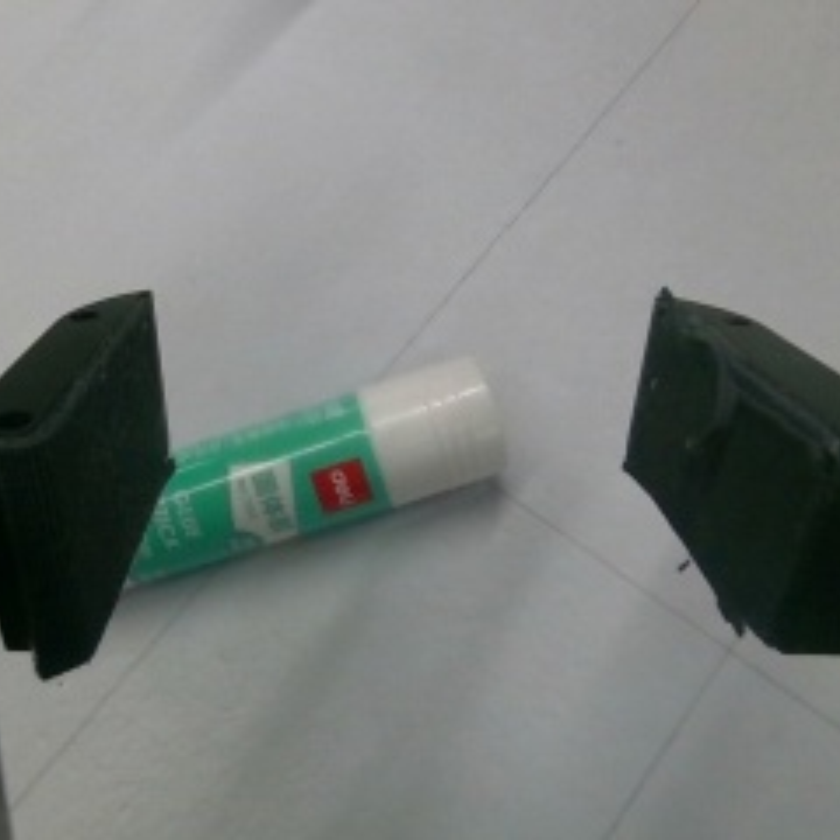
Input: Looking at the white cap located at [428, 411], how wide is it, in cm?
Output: 2.5 centimetres
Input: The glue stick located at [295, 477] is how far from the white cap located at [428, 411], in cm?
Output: 3.0 centimetres
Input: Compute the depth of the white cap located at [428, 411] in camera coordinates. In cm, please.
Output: 15.4 centimetres
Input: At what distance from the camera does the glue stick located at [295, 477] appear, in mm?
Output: 153 millimetres
